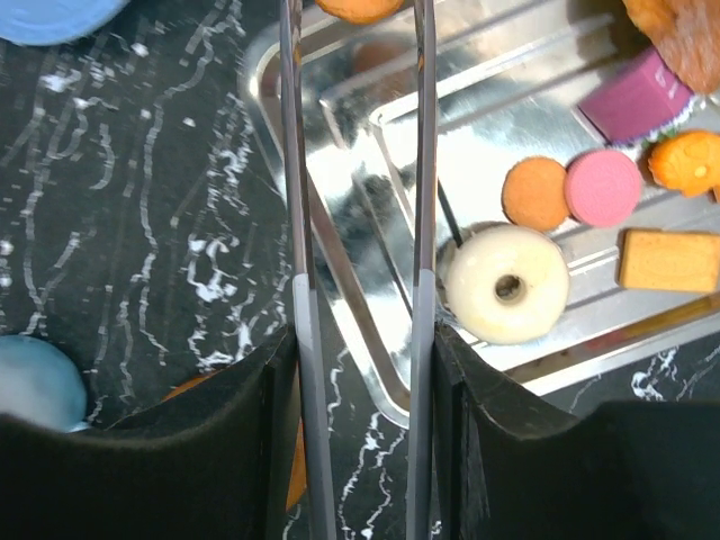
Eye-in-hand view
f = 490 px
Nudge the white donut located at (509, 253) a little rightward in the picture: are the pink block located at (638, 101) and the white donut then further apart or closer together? closer together
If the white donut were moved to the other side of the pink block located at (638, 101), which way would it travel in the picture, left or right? right
